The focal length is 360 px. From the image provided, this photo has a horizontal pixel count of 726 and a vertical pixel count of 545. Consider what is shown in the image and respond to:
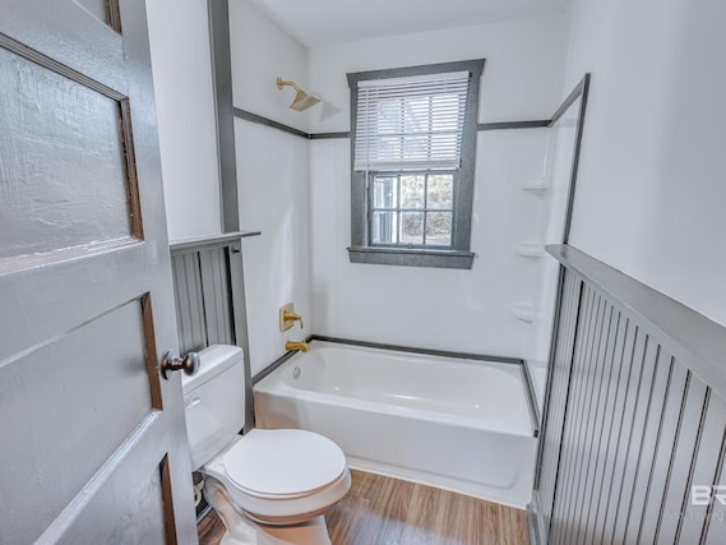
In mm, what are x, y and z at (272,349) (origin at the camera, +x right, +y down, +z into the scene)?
(-544, 464, 2177)

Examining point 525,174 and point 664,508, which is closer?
point 664,508

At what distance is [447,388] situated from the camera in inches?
91.7

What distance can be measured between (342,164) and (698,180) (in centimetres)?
203

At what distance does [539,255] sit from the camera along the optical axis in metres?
2.01

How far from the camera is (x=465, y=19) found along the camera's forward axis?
1.93 m

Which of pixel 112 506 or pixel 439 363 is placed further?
pixel 439 363

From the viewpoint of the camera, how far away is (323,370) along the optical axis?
252 centimetres

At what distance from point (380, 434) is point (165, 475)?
125cm

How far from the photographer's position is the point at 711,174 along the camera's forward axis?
535 mm

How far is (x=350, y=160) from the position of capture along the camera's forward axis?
92.8 inches

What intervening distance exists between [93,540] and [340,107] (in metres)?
2.33

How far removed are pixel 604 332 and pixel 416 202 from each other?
1596 millimetres

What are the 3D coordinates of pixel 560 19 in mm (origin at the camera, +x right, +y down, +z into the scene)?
(1046, -1332, 1850)

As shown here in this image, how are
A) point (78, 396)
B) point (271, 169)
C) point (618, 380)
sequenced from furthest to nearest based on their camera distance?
point (271, 169), point (618, 380), point (78, 396)

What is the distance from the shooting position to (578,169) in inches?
51.3

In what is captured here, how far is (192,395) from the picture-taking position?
132 centimetres

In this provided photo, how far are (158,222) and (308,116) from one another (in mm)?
1876

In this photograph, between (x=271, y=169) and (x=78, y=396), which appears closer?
(x=78, y=396)

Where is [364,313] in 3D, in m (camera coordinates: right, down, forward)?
(0.01, 0.29, 2.55)

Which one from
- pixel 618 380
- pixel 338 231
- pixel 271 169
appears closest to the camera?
pixel 618 380

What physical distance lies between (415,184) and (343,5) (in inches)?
40.2

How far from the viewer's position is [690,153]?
1.96ft
